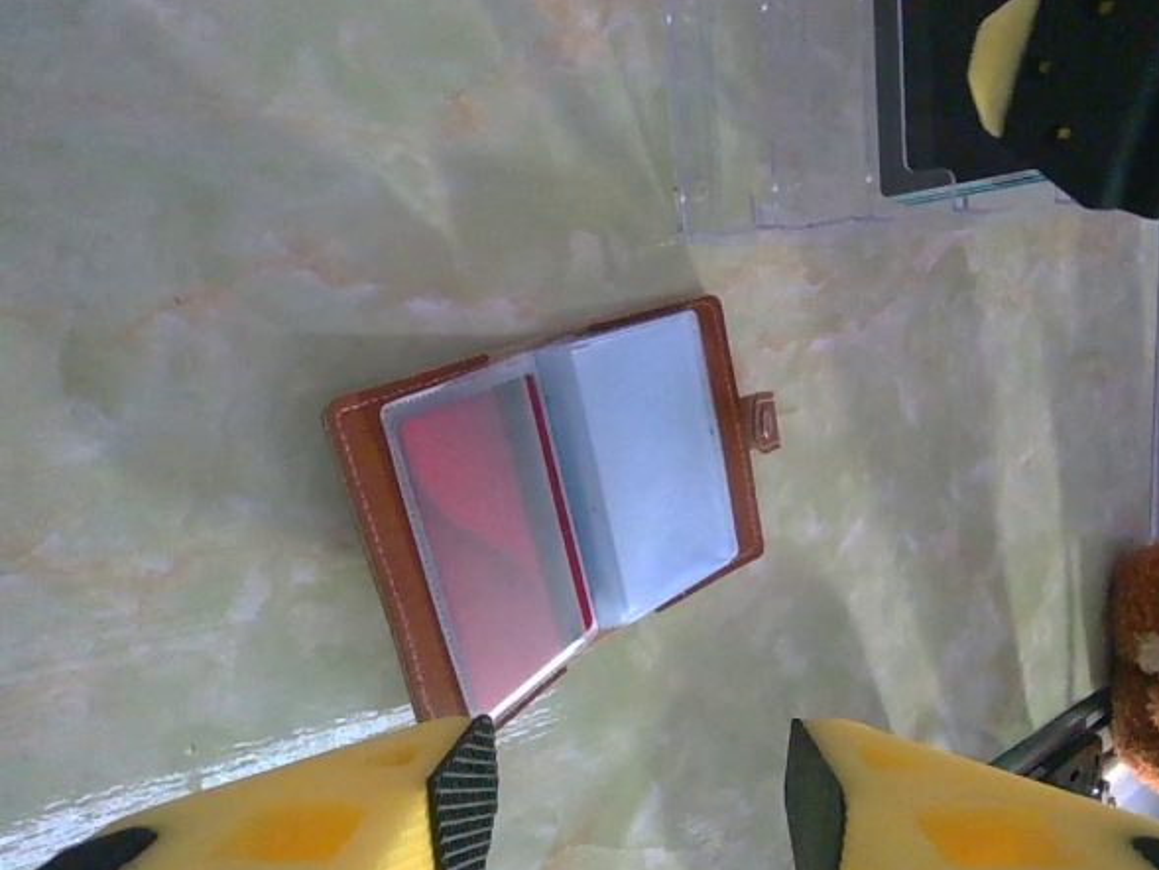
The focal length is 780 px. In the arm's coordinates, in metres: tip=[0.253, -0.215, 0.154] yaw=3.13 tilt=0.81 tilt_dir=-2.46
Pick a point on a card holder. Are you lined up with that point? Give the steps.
Card holder: pixel (548, 491)
Spot straight below the gripper: (307, 560)
Error right in the picture ≈ 0.067 m
Error up in the picture ≈ 0.017 m
Picture right, in the arm's axes = (cos(yaw), sin(yaw)) = (cos(3.13), sin(3.13)) = (-1.000, 0.012)
Picture up, in the arm's axes = (-sin(yaw), cos(yaw)) = (-0.012, -1.000)
Move = error right * picture right + error up * picture up = 0.067 * (-1.000, 0.012) + 0.017 * (-0.012, -1.000) = (-0.067, -0.016) m
Goal = tip + move = (0.253, -0.215) + (-0.067, -0.016) = (0.186, -0.231) m
Distance to move = sqrt((-0.067)^2 + (-0.016)^2) = 0.069 m
Lined up (within 0.02 m)? 0.069 >= 0.02, so no
